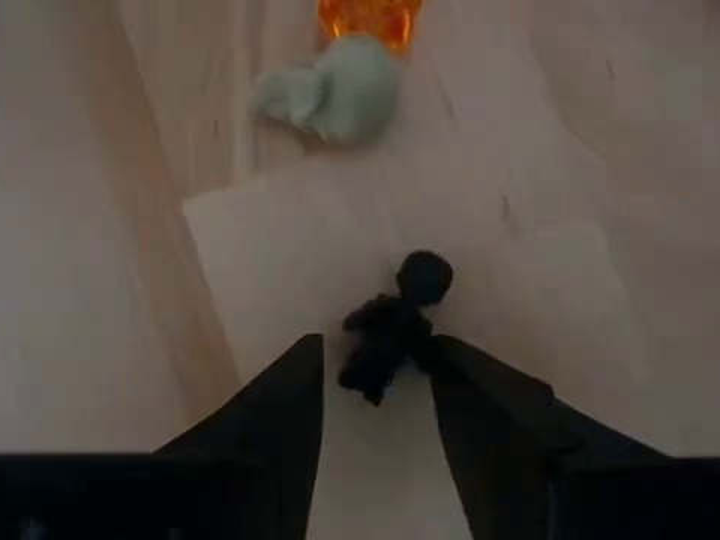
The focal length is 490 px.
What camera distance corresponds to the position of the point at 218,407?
0.115 m

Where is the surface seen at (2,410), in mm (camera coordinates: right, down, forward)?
(-88, 35, 116)

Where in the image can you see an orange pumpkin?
[371, 20]

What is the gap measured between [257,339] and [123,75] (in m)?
0.074

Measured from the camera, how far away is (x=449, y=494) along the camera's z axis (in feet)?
0.373

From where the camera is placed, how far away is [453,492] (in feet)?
0.373

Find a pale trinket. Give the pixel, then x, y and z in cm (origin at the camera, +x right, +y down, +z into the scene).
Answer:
(335, 90), at (-0.5, -3.9, 10.5)

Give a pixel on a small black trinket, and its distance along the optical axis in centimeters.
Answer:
[387,333], 10.8 centimeters

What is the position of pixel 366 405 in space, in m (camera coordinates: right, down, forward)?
(0.001, 0.032, 0.115)

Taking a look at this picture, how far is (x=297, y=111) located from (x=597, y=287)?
8.1cm

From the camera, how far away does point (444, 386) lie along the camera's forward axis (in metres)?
0.098

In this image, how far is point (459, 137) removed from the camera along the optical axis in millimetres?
119

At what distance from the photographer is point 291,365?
86mm

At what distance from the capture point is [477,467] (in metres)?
0.083

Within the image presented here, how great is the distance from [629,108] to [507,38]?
0.111ft

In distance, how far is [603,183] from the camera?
0.386ft

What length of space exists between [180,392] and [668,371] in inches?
4.56
